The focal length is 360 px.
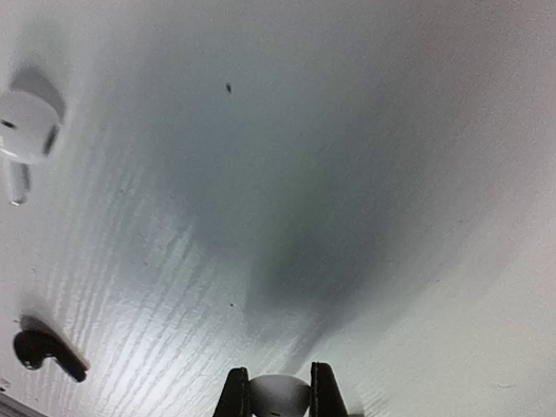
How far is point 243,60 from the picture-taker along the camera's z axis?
67 mm

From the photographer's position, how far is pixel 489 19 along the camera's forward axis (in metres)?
0.061

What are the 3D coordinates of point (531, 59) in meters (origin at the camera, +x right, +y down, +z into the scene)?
(0.058, -0.034, 0.064)

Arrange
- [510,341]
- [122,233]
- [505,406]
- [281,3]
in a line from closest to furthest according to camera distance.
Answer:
[281,3], [122,233], [510,341], [505,406]

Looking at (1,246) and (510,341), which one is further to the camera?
(510,341)

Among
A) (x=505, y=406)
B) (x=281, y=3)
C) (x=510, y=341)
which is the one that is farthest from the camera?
(x=505, y=406)

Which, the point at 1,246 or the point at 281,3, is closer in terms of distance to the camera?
the point at 281,3

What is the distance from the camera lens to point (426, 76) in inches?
2.67

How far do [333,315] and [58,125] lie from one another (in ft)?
0.289

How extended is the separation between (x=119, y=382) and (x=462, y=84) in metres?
0.149

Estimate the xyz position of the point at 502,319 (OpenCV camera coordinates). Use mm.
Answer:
(78, 39, 106)

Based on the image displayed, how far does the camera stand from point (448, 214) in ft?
0.278

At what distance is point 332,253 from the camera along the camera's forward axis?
0.090m

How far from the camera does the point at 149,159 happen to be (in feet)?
0.253

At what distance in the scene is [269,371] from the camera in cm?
11.5

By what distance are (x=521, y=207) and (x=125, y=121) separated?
0.334ft

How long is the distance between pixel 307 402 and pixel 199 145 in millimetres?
71

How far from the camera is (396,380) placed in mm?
121

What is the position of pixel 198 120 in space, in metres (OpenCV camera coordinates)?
(-0.017, -0.018, 0.073)

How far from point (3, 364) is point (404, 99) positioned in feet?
0.620

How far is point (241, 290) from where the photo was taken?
9.6cm

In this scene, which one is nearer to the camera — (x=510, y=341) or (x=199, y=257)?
(x=199, y=257)

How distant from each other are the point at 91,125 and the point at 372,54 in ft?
0.204
